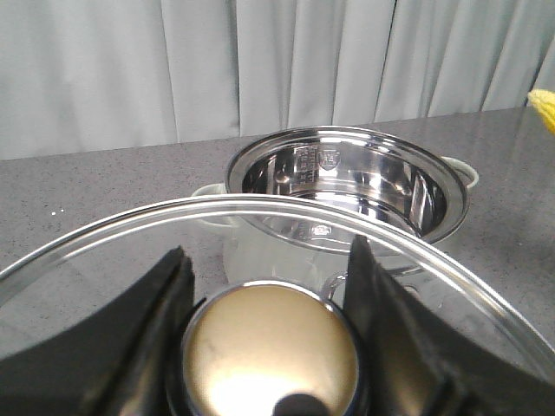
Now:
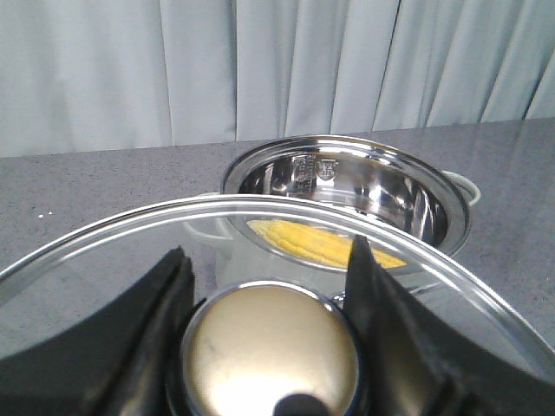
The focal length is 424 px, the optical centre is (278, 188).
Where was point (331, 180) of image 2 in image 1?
[333, 170]
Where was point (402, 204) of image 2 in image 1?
[402, 191]
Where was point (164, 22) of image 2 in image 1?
[166, 21]
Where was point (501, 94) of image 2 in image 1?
[501, 82]
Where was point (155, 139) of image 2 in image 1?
[161, 136]
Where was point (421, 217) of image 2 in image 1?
[420, 202]
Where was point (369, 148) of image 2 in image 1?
[369, 137]
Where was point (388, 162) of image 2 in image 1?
[387, 150]
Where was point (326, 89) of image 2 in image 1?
[327, 83]
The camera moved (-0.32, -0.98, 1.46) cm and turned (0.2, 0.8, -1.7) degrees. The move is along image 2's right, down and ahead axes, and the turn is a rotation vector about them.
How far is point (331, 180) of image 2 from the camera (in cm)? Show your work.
In image 1: (333, 170)
Lens distortion: small
Corrected for the turn = (333, 170) rotated by (-0.2, -0.8, 1.7) degrees = (327, 173)
Disparity in y = 173 - 180 = -7 px, too small to triangulate
Depth: about 52.0 cm
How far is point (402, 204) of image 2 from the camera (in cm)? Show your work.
In image 1: (402, 191)
Lens distortion: small
Corrected for the turn = (402, 191) rotated by (-0.2, -0.8, 1.7) degrees = (395, 196)
Disparity in y = 196 - 204 = -8 px, too small to triangulate
Depth: about 47.3 cm
